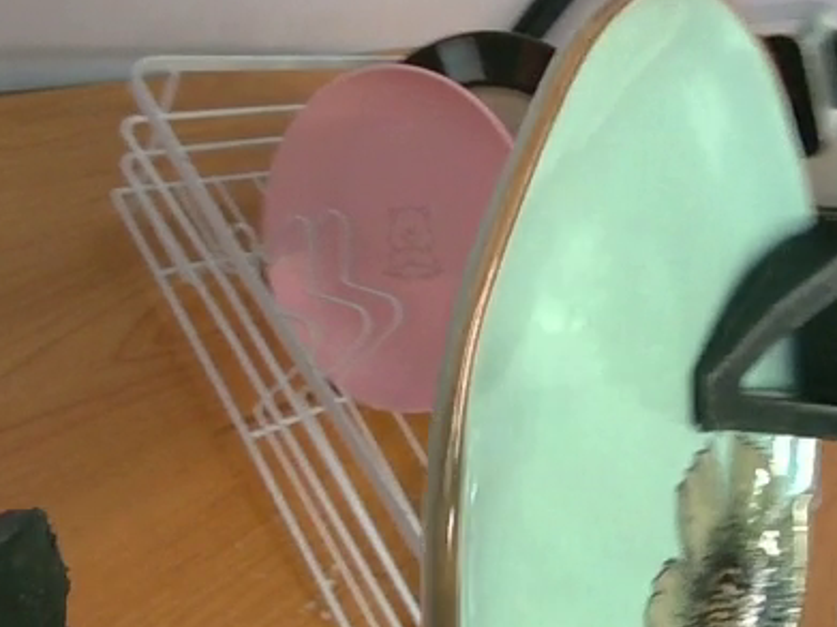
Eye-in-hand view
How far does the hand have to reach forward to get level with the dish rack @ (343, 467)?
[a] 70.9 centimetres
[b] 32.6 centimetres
b

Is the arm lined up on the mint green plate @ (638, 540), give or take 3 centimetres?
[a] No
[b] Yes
a

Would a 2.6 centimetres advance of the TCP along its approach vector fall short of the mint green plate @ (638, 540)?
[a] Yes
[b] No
a

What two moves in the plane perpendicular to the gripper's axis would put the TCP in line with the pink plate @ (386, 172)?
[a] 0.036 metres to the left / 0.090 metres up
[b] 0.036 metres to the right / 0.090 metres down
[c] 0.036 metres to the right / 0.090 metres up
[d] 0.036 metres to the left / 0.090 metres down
d

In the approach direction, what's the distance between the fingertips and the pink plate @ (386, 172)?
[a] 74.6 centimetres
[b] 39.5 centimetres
b

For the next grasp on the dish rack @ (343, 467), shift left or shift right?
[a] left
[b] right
a

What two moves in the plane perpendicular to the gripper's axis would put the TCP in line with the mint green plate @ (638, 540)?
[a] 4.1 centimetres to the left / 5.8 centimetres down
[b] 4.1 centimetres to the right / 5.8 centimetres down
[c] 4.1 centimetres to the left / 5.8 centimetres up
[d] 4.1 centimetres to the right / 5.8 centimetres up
b

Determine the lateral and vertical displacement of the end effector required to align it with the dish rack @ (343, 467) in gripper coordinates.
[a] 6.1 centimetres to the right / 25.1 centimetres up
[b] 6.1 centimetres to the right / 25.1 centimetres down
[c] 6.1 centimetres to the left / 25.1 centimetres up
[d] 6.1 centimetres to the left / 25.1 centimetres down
d

